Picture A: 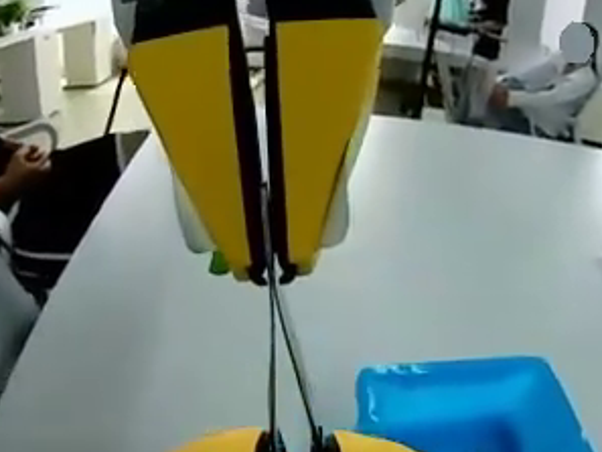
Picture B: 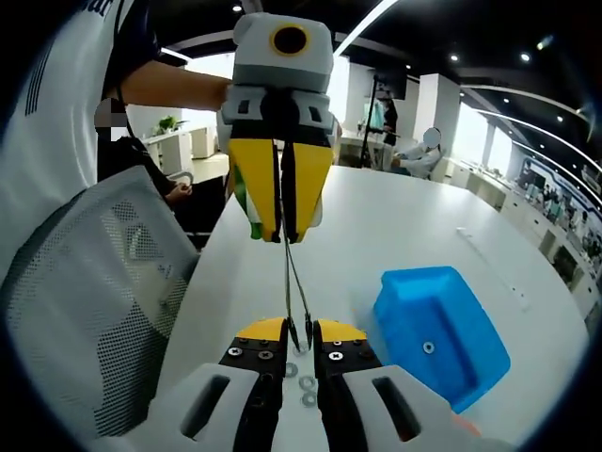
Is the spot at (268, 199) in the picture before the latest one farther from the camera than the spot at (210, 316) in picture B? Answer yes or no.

No

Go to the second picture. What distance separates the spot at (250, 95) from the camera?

0.115 meters

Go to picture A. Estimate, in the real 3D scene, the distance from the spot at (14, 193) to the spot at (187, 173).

0.903 meters

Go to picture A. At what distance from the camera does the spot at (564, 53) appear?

1.874 meters

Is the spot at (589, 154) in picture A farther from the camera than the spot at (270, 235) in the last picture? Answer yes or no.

Yes

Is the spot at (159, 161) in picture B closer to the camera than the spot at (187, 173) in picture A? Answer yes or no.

No

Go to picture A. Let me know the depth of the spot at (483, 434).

0.229 meters

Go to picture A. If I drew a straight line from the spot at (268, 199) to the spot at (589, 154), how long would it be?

0.987 meters

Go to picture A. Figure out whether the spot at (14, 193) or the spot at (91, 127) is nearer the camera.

The spot at (14, 193)

